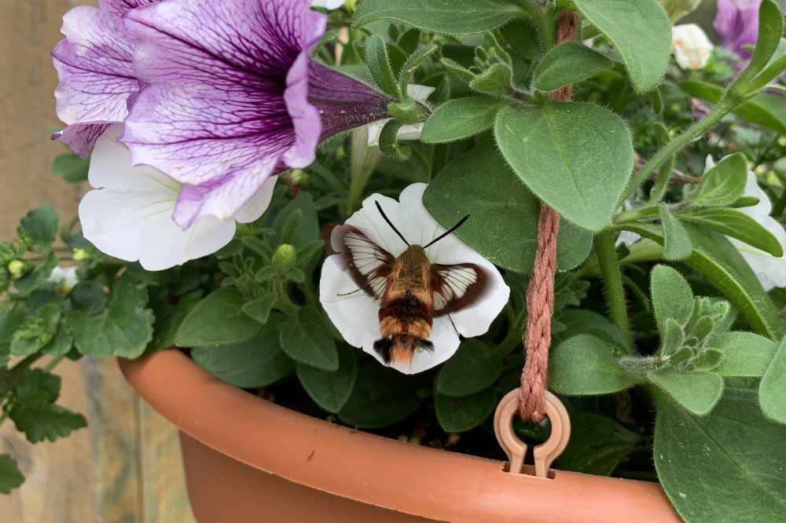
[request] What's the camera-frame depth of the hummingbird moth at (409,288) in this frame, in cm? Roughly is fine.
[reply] 34 centimeters
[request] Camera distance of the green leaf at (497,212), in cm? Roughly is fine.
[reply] 36 centimeters
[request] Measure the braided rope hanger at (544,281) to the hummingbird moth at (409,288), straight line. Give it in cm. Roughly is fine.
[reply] 4 centimeters
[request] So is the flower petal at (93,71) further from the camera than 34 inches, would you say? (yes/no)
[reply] no
